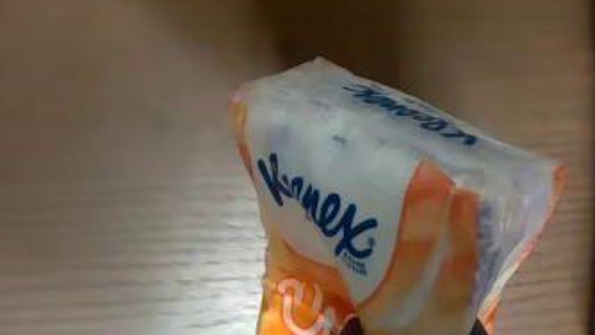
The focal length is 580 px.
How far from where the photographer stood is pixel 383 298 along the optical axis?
0.07 metres

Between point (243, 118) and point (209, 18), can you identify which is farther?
point (209, 18)

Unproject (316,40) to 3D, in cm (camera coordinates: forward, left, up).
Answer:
(14.8, -0.5, 3.2)

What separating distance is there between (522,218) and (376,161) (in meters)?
0.02

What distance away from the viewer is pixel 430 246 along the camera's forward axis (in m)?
0.07

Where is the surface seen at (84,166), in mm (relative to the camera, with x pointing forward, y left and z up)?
(158, 52, 0)

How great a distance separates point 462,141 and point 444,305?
2.3cm

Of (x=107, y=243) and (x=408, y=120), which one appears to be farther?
(x=107, y=243)

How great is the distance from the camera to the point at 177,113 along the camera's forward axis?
0.15m

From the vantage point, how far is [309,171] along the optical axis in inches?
3.26

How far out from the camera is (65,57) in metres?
0.15

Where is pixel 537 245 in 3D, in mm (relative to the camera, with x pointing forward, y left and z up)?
(168, -73, -24)

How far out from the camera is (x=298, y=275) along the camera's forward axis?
3.84 inches

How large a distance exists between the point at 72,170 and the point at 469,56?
107 mm

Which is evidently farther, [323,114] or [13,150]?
[13,150]

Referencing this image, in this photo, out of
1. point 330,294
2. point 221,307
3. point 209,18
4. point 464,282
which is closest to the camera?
point 464,282

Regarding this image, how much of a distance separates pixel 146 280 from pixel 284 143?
96 mm

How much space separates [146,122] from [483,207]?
107 millimetres

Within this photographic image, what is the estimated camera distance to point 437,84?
151 millimetres

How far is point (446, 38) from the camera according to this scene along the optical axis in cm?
14.8

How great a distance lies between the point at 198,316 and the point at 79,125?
0.06m

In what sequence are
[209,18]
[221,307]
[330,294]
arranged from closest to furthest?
1. [330,294]
2. [209,18]
3. [221,307]

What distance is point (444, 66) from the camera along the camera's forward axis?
150 mm
